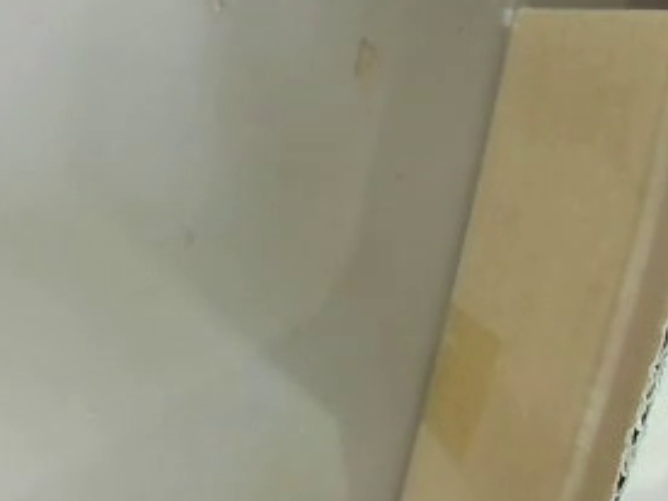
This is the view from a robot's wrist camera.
Question: For this image, determine the depth of the spot at pixel column 269, row 269. Give it in millimeters.
Answer: ~304mm

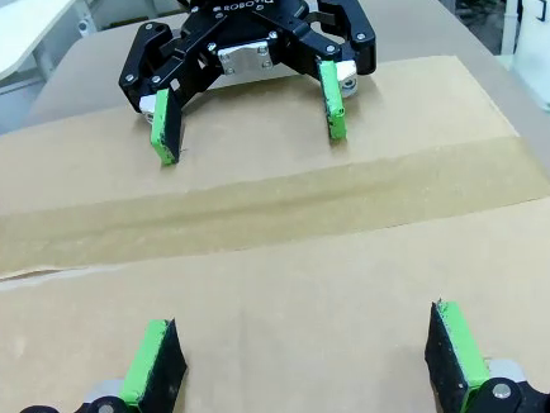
Question: For this image, determine the depth of the spot at pixel column 501, row 298. Give it in millimeters.
Answer: ~148mm

